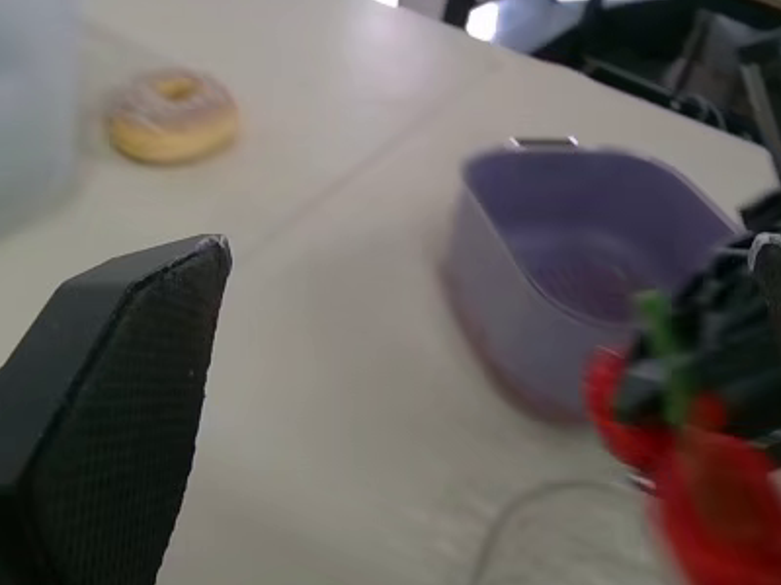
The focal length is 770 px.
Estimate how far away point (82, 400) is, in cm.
6.2
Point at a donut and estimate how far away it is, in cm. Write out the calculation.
Position in the image: (176, 116)
Edges: (106, 117), (237, 117)
Size in the image = 237 - 106 = 131 px
Actual size ≈ 8.1 cm
Distance from the camera = focal length × actual size / size in the image = 770 × 8.1 / 131 = 47.6 cm
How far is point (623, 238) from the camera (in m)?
0.48
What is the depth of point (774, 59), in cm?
16.5
